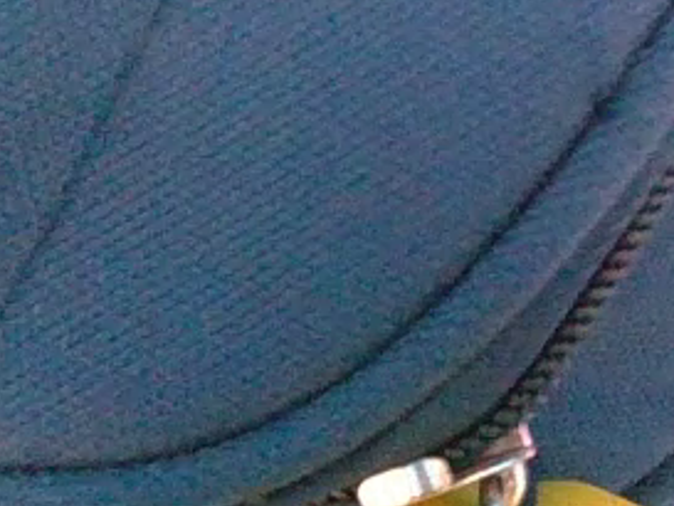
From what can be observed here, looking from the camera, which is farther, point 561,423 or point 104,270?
point 561,423

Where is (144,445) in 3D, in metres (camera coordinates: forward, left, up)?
(0.073, 0.013, -0.014)

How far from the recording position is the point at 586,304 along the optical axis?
7.3 cm

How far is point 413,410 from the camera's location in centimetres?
7.5

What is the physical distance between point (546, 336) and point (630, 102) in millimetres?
20

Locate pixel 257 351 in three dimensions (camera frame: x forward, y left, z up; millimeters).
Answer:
(71, 5, -7)

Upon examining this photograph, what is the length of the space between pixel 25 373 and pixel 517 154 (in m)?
0.037

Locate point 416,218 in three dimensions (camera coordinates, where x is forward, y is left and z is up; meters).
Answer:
(0.069, -0.006, 0.002)

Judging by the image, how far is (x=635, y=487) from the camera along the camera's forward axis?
0.325 ft

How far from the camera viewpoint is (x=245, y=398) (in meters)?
0.072

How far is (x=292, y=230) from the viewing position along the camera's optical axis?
0.069 metres

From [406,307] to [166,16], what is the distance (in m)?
0.026

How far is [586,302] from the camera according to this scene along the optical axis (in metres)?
0.073

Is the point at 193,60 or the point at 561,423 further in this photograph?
the point at 561,423

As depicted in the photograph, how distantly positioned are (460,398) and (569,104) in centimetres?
2.5

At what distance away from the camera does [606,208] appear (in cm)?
6.8

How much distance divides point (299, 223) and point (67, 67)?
0.018m

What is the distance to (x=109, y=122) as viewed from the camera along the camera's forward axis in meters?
0.067

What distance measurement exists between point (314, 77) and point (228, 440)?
2.7cm

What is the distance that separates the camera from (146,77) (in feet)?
0.216
